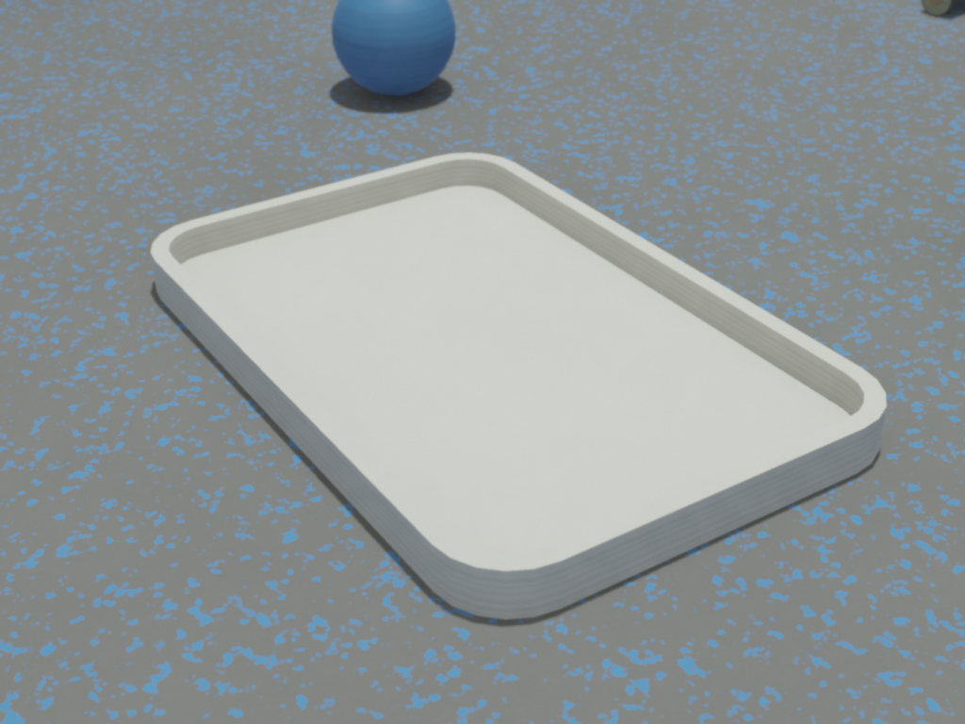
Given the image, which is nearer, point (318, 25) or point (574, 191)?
point (574, 191)

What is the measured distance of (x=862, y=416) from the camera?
0.956ft

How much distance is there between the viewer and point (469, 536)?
10.71 inches

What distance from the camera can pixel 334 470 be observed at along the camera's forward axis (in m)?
0.29

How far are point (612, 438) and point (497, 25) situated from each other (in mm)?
294

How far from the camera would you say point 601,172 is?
428mm

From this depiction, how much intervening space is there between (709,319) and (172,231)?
5.64 inches

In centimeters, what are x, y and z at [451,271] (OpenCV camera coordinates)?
(-0.8, -2.4, 36.7)

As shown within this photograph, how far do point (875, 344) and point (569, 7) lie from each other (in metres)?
0.28

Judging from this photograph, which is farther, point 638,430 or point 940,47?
point 940,47

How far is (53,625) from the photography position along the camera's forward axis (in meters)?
0.26

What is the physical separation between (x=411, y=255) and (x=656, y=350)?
79 millimetres

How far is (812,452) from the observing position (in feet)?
0.92

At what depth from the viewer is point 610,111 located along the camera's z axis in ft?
1.55

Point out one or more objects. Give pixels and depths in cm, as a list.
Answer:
- tray (514,376): 32.2 cm

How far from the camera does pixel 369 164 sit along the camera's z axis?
1.430 ft

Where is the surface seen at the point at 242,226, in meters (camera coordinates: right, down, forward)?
(-0.066, -0.037, 0.380)

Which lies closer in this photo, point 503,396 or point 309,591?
point 309,591
